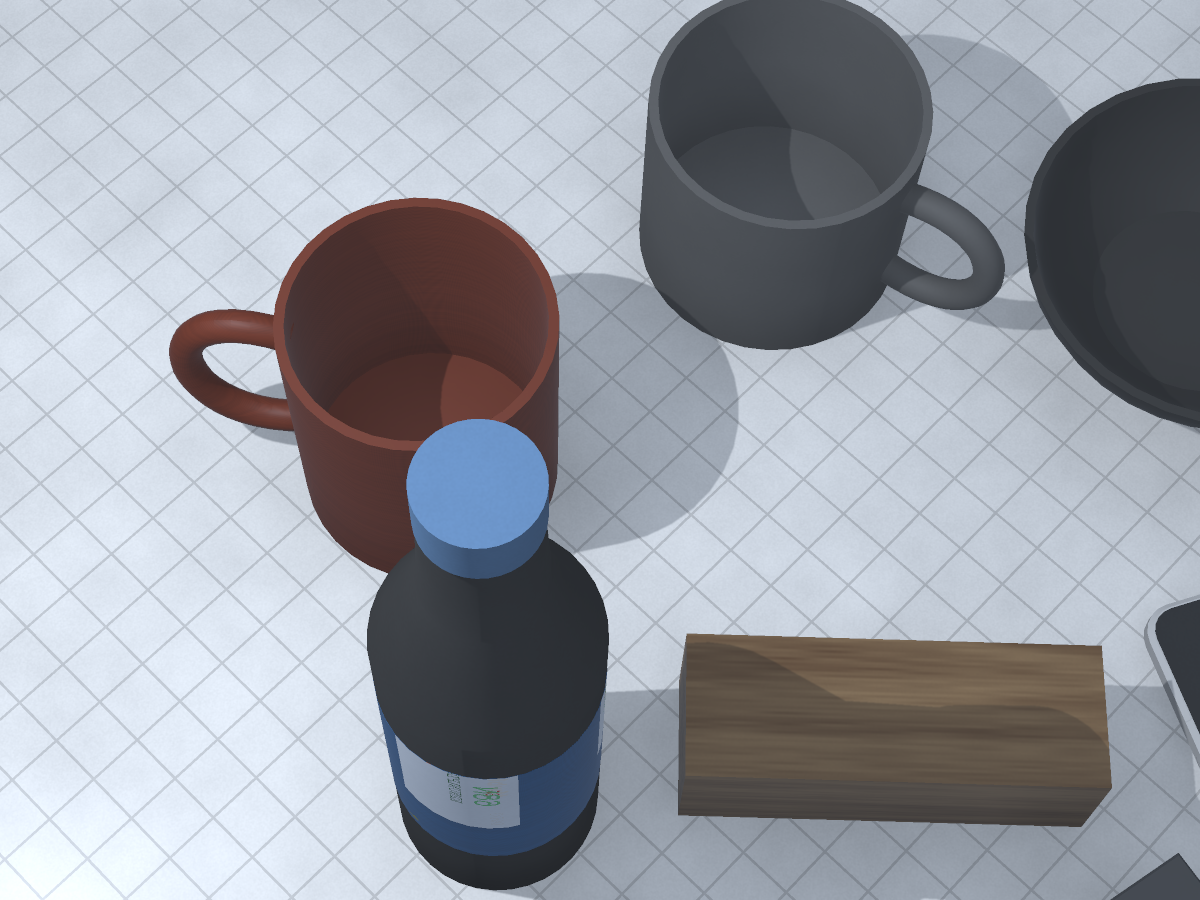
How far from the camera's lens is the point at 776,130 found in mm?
789

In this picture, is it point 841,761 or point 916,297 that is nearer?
point 841,761

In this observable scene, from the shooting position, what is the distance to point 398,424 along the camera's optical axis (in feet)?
2.427

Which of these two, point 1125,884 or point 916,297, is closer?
point 1125,884

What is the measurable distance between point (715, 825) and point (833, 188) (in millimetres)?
225

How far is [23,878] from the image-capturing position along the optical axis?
0.680 meters

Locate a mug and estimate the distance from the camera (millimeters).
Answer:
(392, 356), 747 millimeters

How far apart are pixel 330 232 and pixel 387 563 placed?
0.367ft

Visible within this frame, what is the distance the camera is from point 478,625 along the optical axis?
20.38 inches

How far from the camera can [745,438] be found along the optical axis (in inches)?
29.32

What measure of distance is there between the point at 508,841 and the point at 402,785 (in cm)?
3.3

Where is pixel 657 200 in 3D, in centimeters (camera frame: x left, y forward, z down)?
(-1.8, 72.2, -7.8)

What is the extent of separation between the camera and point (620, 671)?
0.711 meters

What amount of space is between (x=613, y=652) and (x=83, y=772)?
0.542 ft

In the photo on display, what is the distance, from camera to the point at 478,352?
0.744 m

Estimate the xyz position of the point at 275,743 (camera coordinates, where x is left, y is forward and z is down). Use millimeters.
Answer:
(99, 699, 89)

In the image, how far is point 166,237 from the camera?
30.37 inches

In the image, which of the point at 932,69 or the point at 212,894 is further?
the point at 932,69
